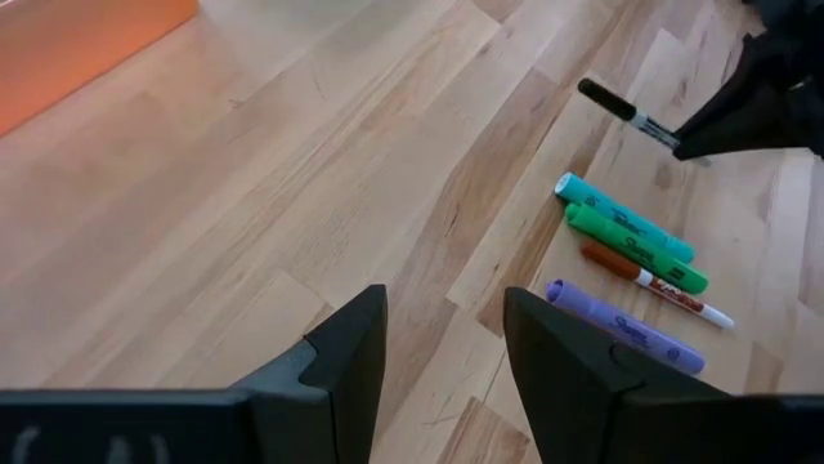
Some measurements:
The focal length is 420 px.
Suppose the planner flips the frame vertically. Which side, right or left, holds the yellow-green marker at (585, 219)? right
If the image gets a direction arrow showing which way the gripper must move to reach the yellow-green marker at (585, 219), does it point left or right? right
